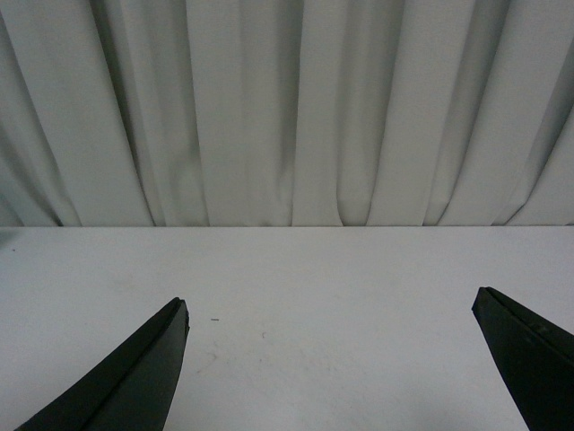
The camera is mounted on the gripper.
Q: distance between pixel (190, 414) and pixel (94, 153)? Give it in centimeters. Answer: 38.8 cm.
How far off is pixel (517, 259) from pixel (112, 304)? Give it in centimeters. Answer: 57.7 cm.
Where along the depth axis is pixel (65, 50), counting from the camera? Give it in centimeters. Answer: 43.4 cm.
